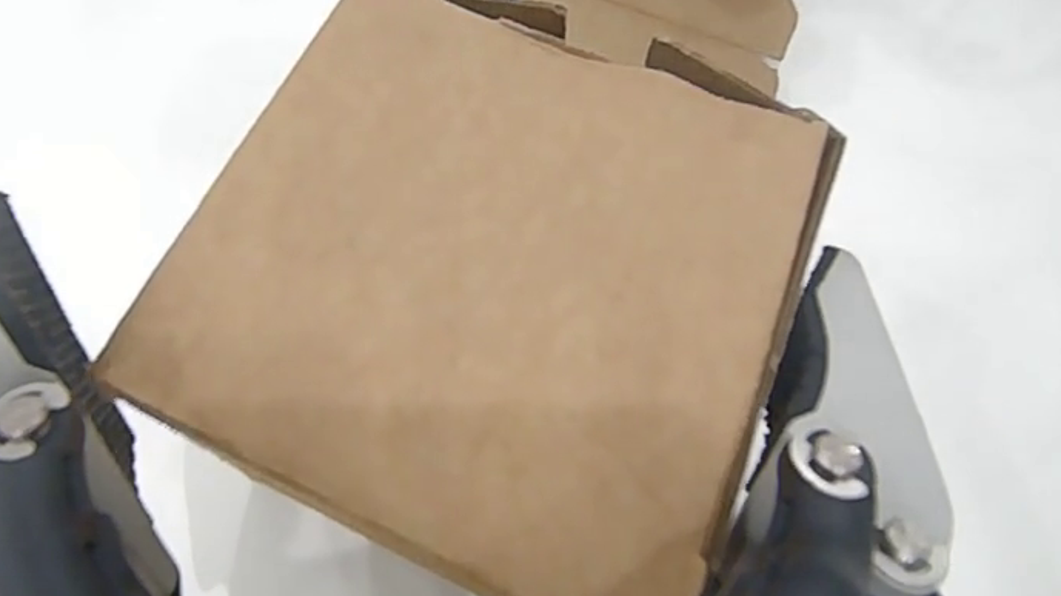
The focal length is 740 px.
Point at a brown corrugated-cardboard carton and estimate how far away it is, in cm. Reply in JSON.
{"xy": [481, 299], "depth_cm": 9.7}
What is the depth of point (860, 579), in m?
0.07
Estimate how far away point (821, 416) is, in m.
0.09
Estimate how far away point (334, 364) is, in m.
0.09
